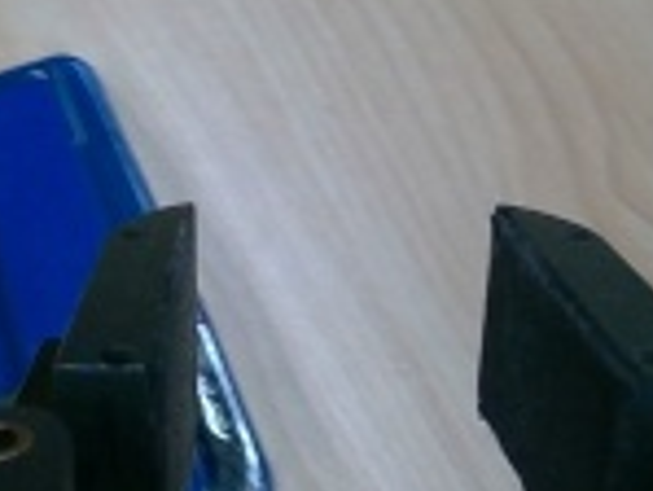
Q1. Which of the spot at (436, 76) and the blue case at (32, 195) is at the front, depth-wise?
A1. blue case at (32, 195)

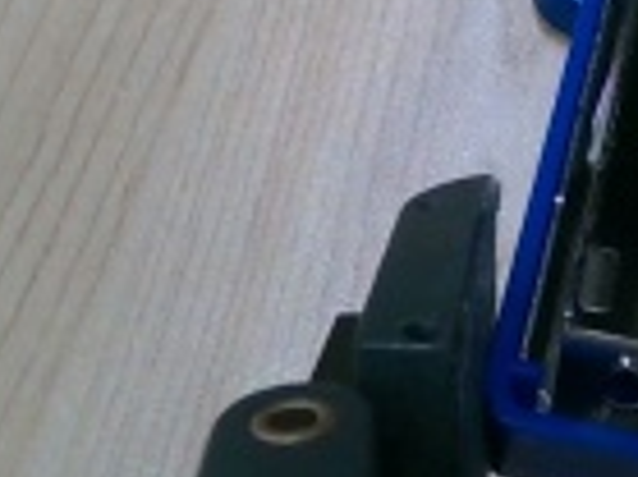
Q2. Which of the spot at (43, 57) and the spot at (410, 272) is at the front, depth-wise?
A2. spot at (410, 272)

